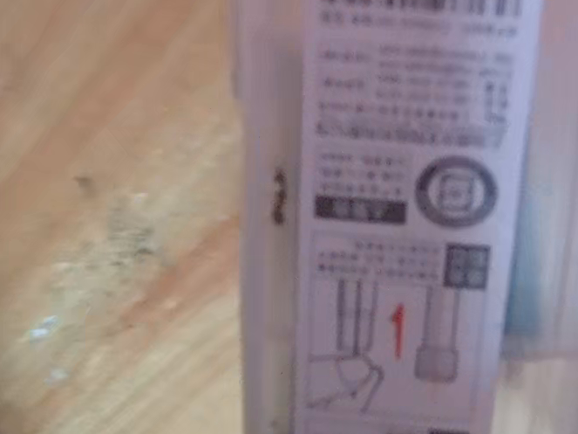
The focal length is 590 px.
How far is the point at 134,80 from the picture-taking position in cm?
17.4

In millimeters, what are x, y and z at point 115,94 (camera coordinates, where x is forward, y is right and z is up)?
(178, -47, 33)

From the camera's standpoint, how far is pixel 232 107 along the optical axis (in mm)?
161

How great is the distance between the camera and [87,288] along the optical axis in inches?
7.67

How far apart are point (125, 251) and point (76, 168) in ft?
0.089

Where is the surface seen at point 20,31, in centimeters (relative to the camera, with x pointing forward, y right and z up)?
(18.8, -7.6, 5.1)

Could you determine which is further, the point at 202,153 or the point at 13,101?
the point at 13,101

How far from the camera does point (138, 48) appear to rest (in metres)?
0.172

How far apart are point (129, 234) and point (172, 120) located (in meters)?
0.036

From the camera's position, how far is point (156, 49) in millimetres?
169

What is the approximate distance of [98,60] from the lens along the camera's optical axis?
0.178 meters

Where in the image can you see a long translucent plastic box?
[428, 163]

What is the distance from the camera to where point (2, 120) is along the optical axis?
19.7 centimetres

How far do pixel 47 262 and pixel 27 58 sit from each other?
2.27 inches

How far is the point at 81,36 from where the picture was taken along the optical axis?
179mm

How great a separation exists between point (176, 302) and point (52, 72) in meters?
0.072
